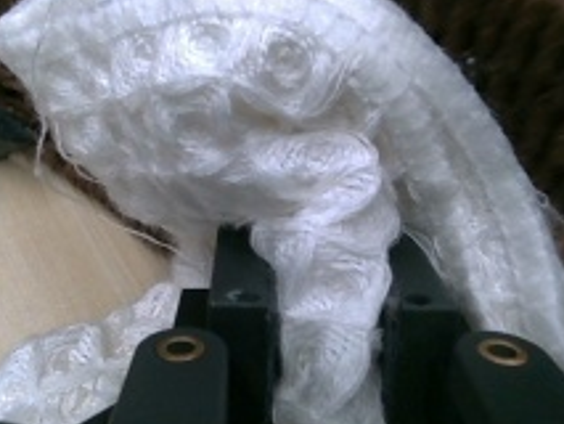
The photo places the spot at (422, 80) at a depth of eight centimetres.
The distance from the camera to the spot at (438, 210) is nine centimetres.
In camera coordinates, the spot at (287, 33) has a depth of eight centimetres.
